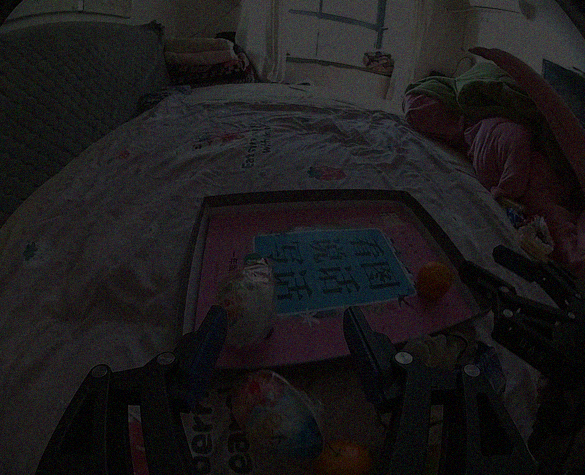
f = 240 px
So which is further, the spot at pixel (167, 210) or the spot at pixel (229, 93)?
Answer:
The spot at pixel (229, 93) is more distant.
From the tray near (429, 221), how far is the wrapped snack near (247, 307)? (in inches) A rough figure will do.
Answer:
Just about 11 in.
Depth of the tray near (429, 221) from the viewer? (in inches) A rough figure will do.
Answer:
Its depth is about 12 in.
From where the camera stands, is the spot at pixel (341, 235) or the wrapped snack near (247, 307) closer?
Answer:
The wrapped snack near (247, 307), by the look of it.
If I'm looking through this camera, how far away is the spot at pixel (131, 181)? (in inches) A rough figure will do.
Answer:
14 in or so.
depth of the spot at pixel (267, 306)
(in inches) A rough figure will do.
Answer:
I'd estimate 7 in.
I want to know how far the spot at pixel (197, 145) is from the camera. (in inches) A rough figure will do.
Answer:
It's roughly 19 in from the lens.
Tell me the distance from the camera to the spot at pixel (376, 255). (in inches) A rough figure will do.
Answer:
11 in from the camera.
